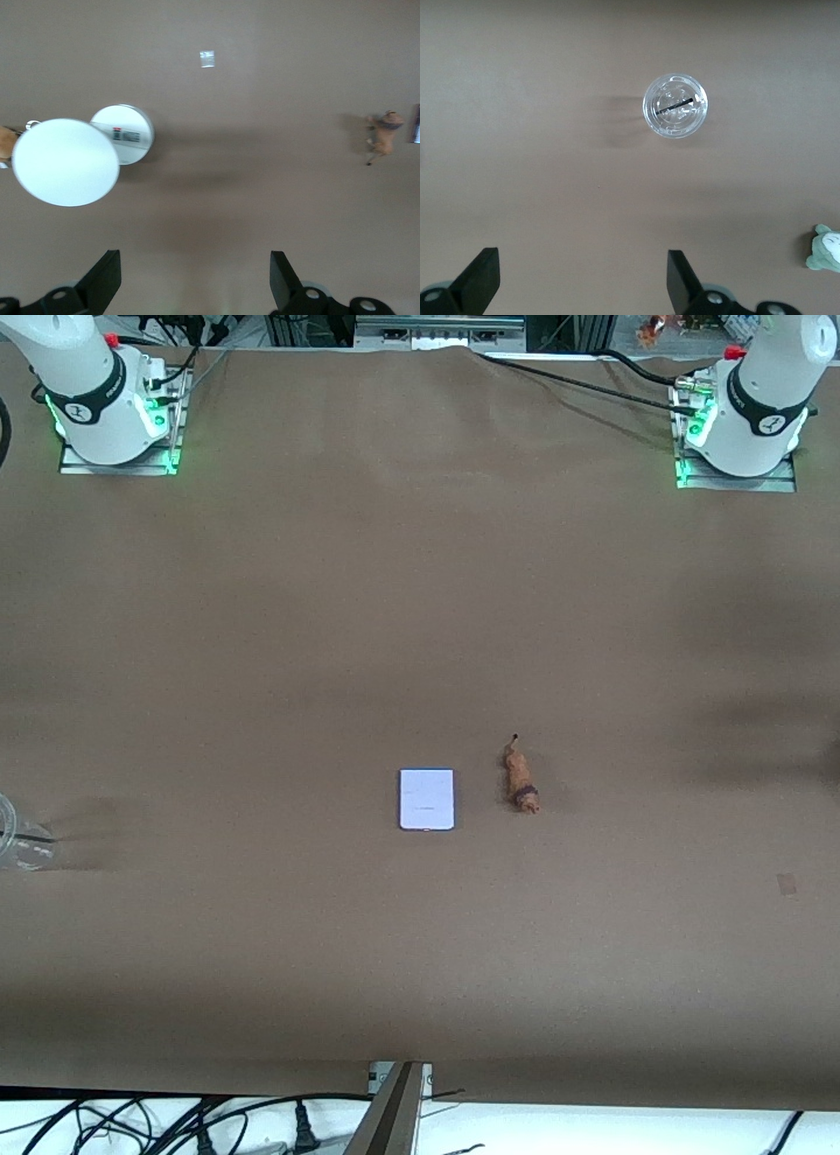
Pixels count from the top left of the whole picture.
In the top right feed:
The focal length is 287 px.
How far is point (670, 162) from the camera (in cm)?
58.4
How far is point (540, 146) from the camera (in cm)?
58.4
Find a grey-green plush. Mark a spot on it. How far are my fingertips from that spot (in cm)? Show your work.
Where the fingertips would meet: pixel (586, 257), depth ≈ 16.4 cm
Grey-green plush: pixel (824, 248), depth ≈ 54.6 cm
Forward = object depth − fingertip depth = 54.6 − 16.4 = 38.2 cm
Right of the fingertips ≈ 43.4 cm
Down from the fingertips ≈ 12.5 cm
Total distance = √(forward² + right² + down²) = √(38.2² + 43.4² + 12.5²) = 59.2 cm
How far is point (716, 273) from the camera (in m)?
0.605
